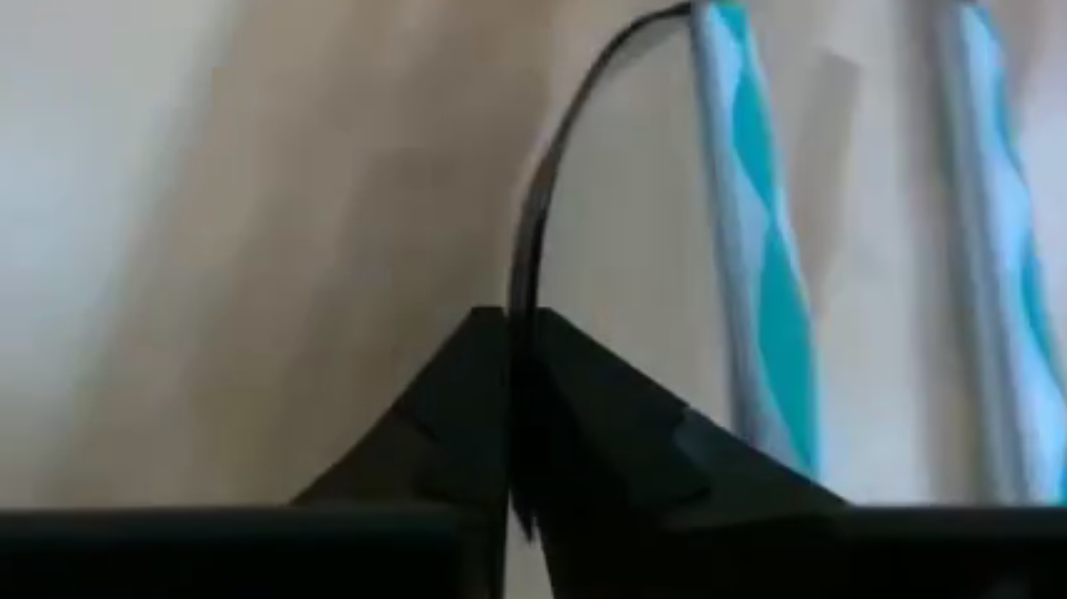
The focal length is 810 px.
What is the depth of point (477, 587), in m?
0.036
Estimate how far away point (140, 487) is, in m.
0.100
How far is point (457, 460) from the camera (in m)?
0.065
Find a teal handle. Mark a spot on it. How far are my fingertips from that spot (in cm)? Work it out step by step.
Where the fingertips would meet: at (514, 347), depth ≈ 11.0 cm
Teal handle: at (766, 295), depth ≈ 11.6 cm
Forward = object depth - fingertip depth = 11.6 - 11.0 = 0.6 cm
Right of the fingertips ≈ 3.7 cm
Down from the fingertips ≈ -0.6 cm
Distance = √(forward² + right² + down²) = √(0.6² + 3.7² + (-0.6)²) = 3.8 cm
